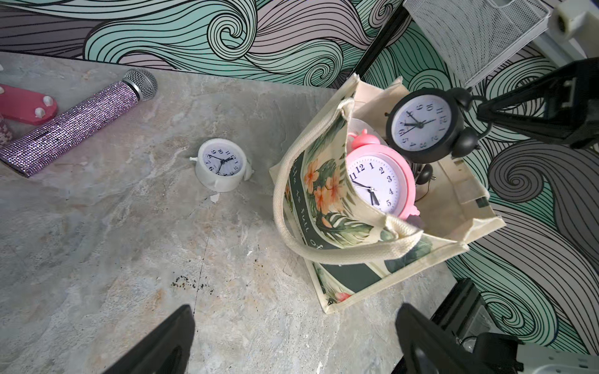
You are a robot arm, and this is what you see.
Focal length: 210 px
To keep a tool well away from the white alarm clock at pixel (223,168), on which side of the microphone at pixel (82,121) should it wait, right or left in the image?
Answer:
Left.
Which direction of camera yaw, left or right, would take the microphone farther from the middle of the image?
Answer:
Right.
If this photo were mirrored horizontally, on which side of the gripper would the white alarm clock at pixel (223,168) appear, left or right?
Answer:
Right.
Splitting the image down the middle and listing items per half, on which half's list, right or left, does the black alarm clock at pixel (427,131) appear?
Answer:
Right.
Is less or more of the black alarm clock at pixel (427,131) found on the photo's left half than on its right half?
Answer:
Less.
